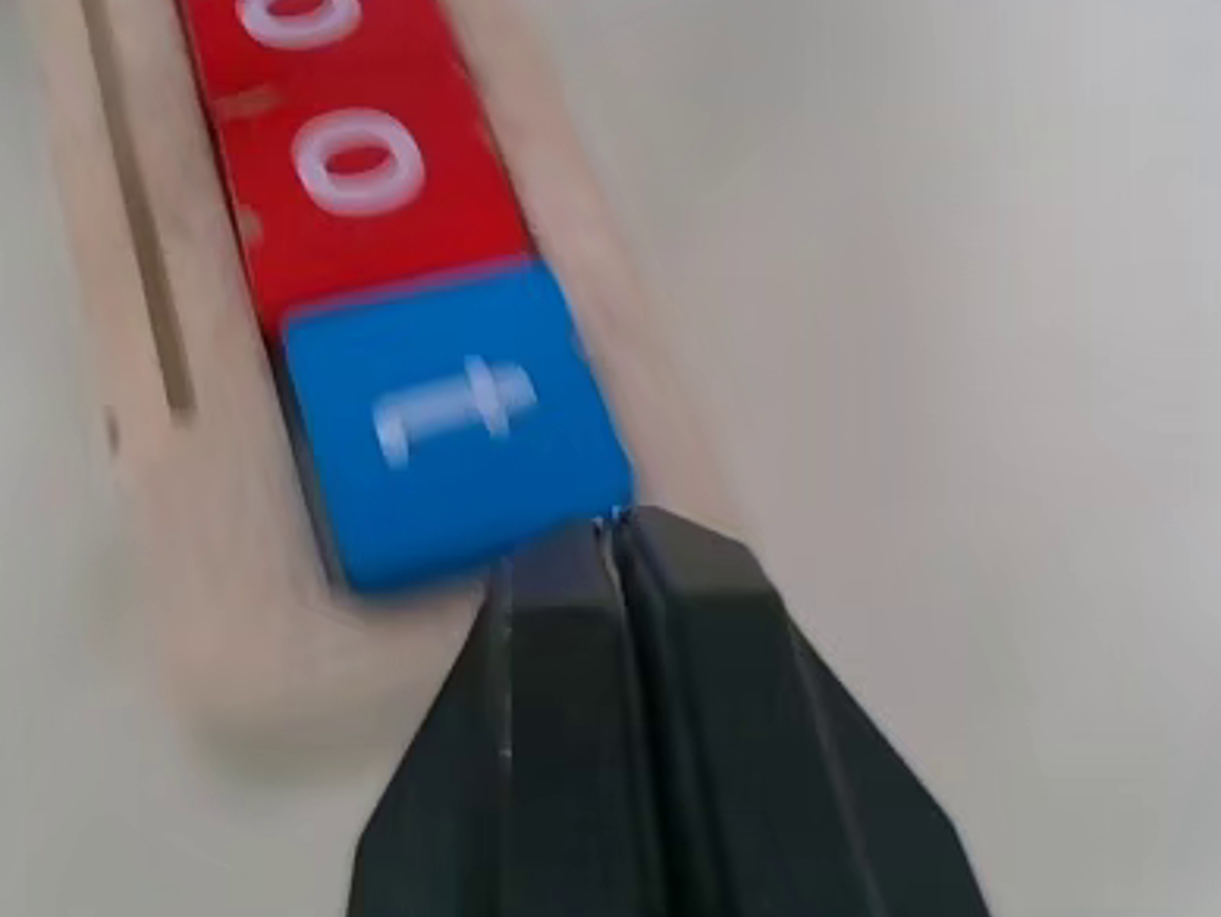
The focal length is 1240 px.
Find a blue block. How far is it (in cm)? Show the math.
Pixel: (456, 425)
Edges: (313, 462), (593, 379)
Apparent size = sqrt((593 - 313)^2 + (462 - 379)^2) = 292 px
True size: about 2.9 cm
Depth = focal length * true size / apparent size = 1240 * 2.9 / 292 = 12.3 cm
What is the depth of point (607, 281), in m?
0.141
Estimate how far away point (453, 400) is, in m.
0.121
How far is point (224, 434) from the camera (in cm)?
12.5
